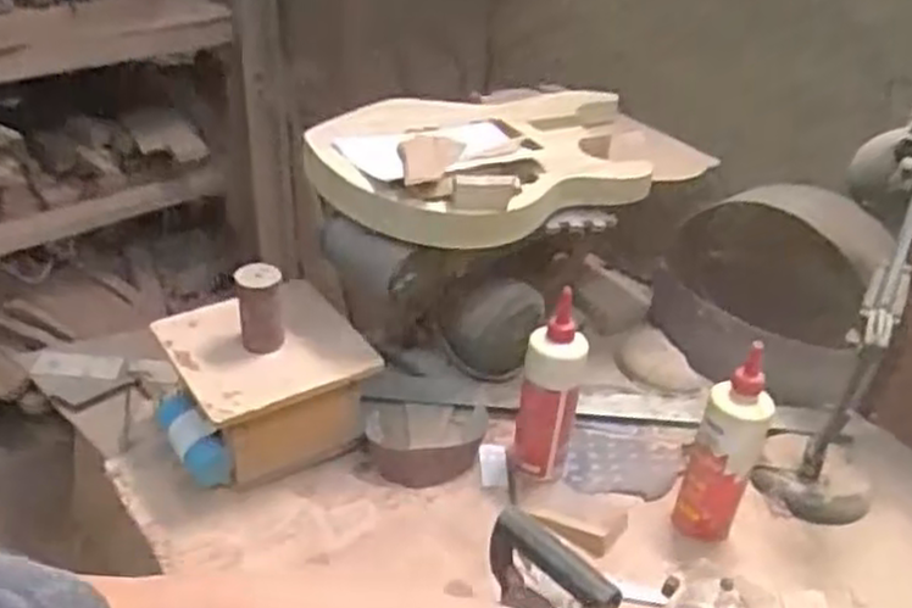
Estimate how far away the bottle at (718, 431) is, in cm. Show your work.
Edges: (761, 342), (691, 539)
Physical span ≈ 22.5 cm
Apparent span = √((761 − 691)² + (539 − 342)²) = 209 px
Focal length ≈ 900 px
Depth = focal length × physical span ÷ apparent span = 900 × 22.5 ÷ 209 = 96.9 cm
